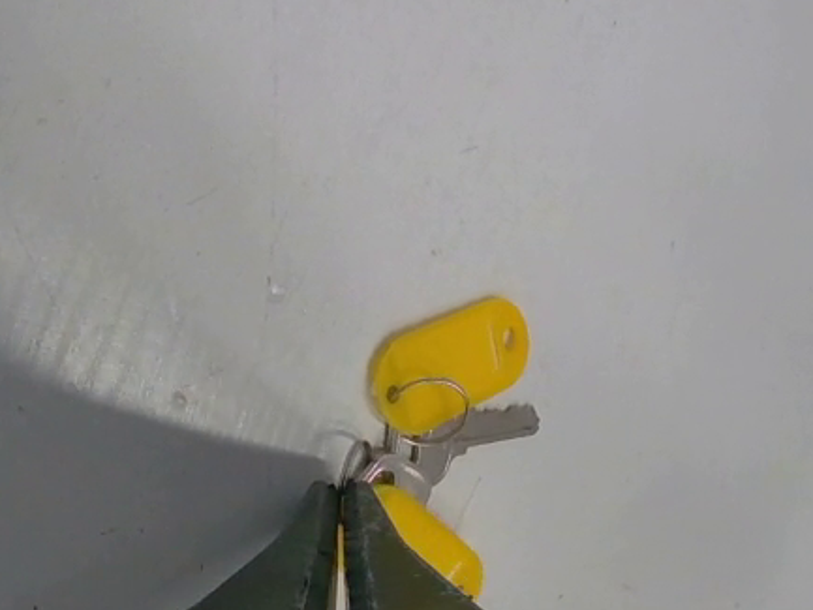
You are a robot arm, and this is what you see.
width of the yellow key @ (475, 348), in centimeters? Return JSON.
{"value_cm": 2.1}
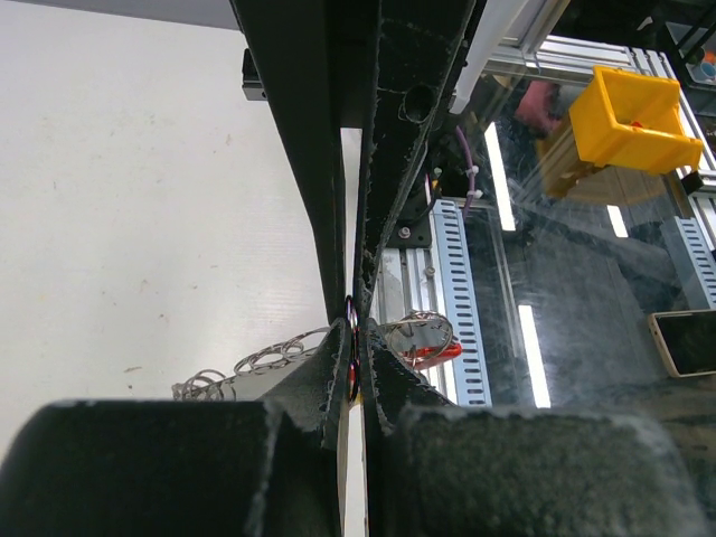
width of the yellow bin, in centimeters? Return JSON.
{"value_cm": 16.4}
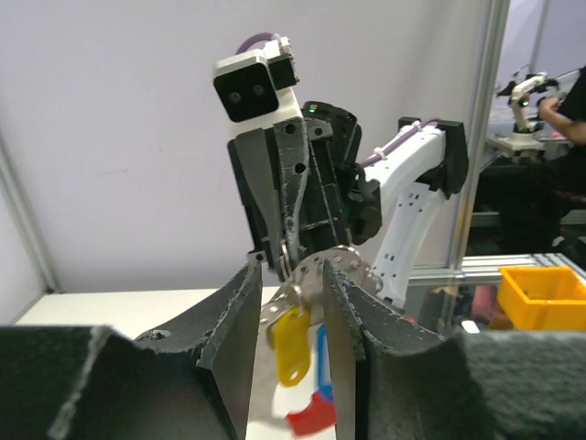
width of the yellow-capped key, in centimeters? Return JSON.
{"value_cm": 1.9}
